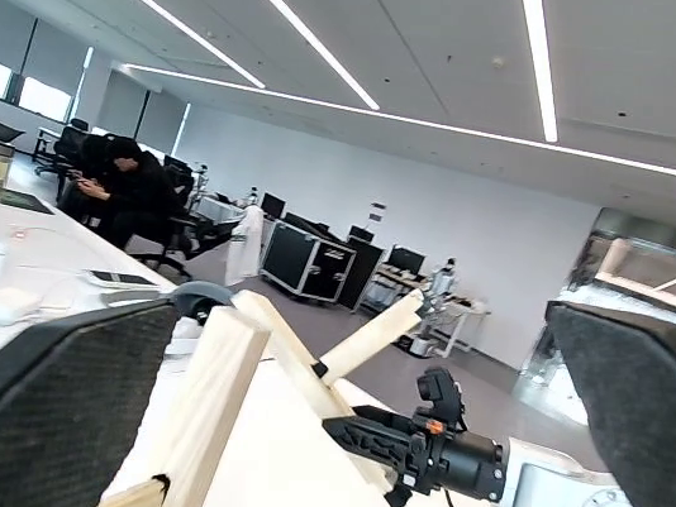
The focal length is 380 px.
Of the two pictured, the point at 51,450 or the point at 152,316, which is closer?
the point at 51,450

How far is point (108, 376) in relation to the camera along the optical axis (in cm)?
6.4

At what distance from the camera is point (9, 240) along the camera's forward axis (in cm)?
91.8

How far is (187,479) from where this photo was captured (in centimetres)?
20.0

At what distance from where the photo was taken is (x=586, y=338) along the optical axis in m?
0.070

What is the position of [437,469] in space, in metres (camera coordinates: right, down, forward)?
(0.075, 0.163, 0.274)

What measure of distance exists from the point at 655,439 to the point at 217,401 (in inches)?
7.88

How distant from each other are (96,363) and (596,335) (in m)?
0.086

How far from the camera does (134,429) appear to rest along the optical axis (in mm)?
71

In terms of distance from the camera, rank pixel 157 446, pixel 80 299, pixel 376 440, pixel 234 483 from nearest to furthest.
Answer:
pixel 157 446 → pixel 376 440 → pixel 234 483 → pixel 80 299

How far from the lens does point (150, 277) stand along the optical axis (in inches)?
40.49

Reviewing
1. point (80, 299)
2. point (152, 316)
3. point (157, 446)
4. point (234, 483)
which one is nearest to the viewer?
point (152, 316)

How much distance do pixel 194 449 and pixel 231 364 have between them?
1.91 inches

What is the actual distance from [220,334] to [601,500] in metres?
0.261

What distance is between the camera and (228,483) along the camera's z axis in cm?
40.9

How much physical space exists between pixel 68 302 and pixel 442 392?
69.0 cm

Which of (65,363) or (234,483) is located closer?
(65,363)

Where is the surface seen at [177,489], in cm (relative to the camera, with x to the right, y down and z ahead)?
(-8.5, 12.6, 20.0)

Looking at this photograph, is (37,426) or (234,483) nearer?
(37,426)

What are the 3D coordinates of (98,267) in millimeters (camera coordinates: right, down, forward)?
(-582, 37, 969)

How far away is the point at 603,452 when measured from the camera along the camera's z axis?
0.063 metres

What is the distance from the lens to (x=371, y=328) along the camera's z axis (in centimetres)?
34.3
